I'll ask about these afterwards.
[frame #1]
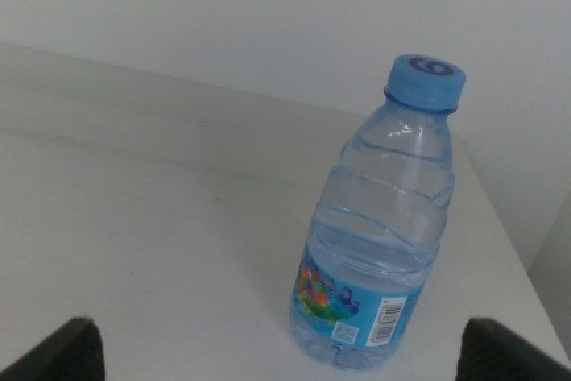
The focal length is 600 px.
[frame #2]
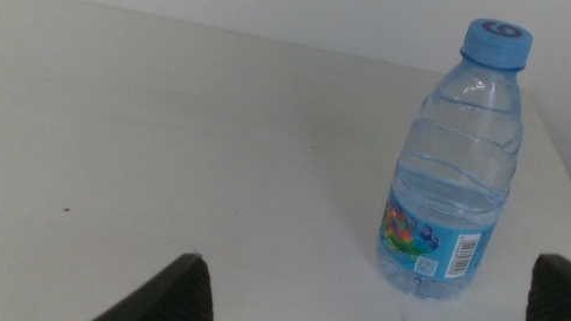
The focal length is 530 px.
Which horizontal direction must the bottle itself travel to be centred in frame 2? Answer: Left.
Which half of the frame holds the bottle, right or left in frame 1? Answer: Right.
